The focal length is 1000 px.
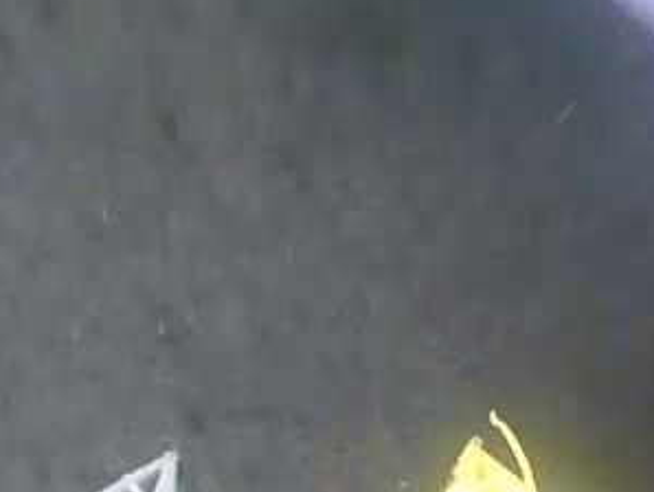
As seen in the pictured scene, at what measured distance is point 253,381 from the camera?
0.22 meters

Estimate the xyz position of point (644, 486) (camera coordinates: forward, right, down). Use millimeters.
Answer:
(219, 70, 53)

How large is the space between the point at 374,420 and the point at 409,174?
0.06 meters

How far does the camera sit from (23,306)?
0.22 metres

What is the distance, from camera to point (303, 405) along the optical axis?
0.22 metres

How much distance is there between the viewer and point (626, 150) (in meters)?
0.21

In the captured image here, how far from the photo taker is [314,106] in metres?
0.22

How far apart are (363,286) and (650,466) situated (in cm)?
7.4

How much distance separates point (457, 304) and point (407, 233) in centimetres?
1.9

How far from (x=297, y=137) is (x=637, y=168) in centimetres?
7.2

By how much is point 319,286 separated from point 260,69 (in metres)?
0.05

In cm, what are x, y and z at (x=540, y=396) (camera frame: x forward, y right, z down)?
(21.9, 4.7, 3.3)

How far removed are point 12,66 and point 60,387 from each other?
0.234 ft

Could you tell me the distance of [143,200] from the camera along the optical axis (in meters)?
0.22

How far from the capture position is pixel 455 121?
0.706 feet

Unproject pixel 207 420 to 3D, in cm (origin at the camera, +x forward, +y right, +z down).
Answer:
(22.3, -2.7, 4.0)

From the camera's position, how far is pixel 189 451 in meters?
0.22

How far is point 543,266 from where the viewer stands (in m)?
0.22
